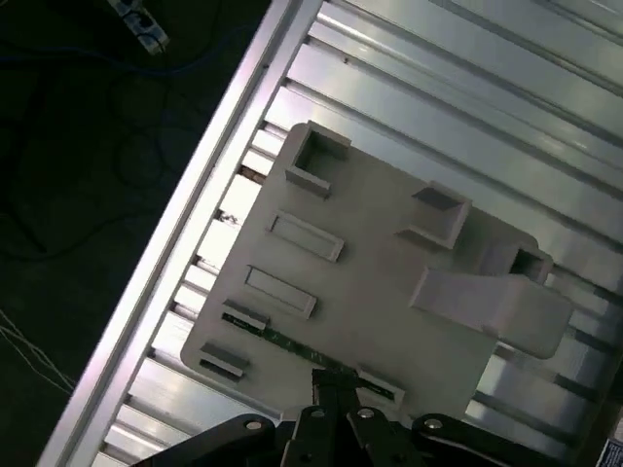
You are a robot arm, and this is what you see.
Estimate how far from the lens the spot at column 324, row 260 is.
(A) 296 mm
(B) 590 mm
(A)
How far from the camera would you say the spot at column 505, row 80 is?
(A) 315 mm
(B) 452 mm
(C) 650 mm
(A)
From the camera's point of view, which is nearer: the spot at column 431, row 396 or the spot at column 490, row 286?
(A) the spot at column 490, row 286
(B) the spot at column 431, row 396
(A)
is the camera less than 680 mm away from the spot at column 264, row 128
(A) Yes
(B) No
(A)
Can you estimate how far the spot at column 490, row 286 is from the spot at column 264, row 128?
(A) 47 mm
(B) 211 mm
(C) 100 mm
(B)
